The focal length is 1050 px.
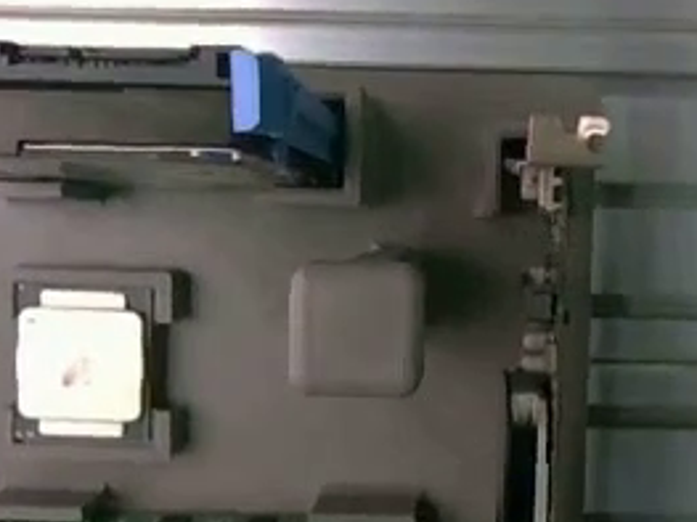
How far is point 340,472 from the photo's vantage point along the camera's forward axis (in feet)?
1.230

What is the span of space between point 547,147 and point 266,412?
0.566 feet

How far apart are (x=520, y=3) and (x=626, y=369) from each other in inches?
5.36

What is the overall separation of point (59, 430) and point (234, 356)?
0.063 metres

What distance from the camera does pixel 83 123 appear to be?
224mm

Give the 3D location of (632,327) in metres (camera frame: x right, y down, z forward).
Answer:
(0.102, 0.024, 0.366)

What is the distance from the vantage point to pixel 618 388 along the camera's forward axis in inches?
14.49

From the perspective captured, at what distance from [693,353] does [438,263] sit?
0.320ft

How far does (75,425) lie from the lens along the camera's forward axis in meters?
0.369

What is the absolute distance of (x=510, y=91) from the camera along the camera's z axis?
365mm

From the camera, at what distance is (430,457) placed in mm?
372

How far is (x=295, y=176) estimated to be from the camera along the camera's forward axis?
0.979 ft

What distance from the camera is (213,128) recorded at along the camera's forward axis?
22.1 cm

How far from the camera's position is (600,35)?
0.363 m

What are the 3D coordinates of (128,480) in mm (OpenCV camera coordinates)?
(-76, 78, 381)

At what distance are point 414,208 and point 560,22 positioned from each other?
0.275 feet

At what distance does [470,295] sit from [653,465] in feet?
0.299

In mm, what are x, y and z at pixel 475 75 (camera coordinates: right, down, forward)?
(45, -65, 366)

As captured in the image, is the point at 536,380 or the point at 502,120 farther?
the point at 502,120

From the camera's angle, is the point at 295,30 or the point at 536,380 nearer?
the point at 536,380

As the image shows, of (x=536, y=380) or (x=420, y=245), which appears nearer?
(x=536, y=380)
